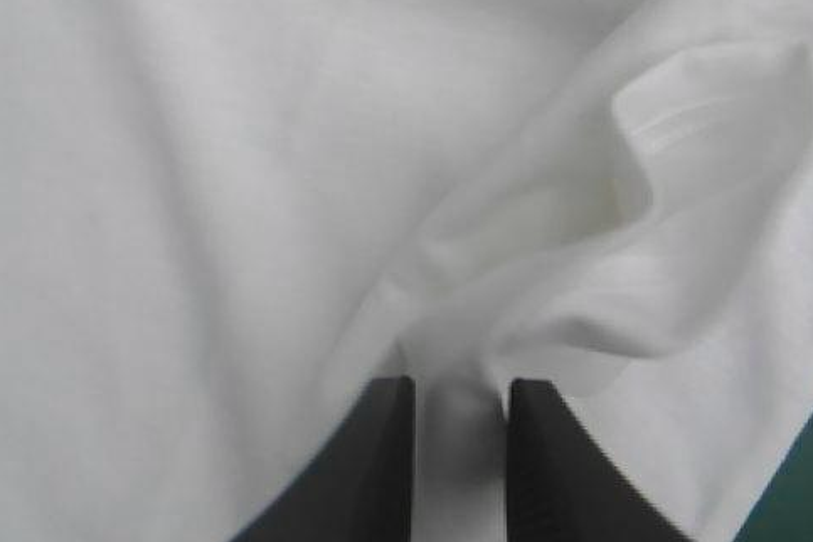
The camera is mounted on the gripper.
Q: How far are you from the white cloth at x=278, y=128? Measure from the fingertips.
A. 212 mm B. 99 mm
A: B
